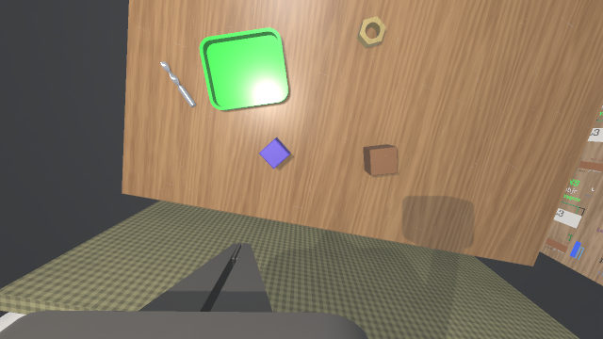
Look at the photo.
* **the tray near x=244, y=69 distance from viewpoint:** 13.6 inches
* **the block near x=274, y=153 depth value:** 13.4 inches
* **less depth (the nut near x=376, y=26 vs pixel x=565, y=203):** The nut near x=376, y=26
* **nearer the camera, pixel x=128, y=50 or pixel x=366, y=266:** Pixel x=128, y=50
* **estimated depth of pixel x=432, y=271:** 17.8 inches
